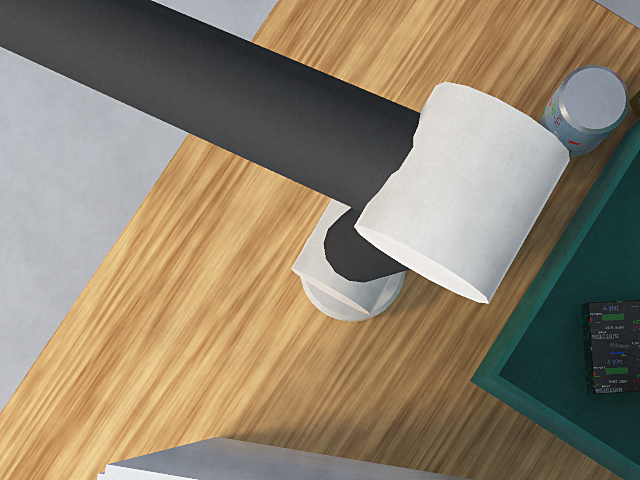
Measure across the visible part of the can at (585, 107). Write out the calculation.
Actual size ≈ 6.4 cm
Endpoints: (562, 83), (610, 132)
Size in the image = sqrt((610 - 562)^2 + (132 - 83)^2) = 69 px
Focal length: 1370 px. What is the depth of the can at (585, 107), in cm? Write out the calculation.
Depth = focal length * actual size / size in the image = 1370 * 6.4 / 69 = 127.1 cm
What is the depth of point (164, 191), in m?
1.389
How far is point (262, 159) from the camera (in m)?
0.739
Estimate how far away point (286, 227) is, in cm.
138.4
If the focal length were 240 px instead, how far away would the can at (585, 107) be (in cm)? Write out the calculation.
Depth = focal length * actual size / size in the image = 240 * 6.4 / 69 = 22.3 cm
